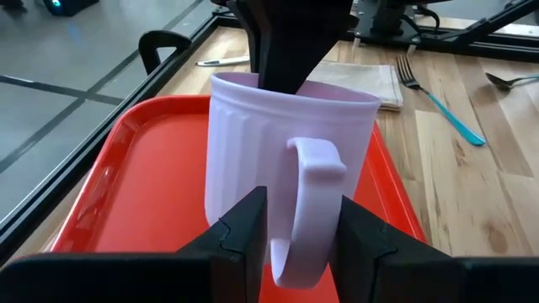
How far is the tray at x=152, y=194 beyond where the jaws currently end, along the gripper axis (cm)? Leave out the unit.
19.1

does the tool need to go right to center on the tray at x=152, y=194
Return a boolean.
false

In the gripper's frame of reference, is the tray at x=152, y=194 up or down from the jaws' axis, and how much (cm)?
down: 10.0

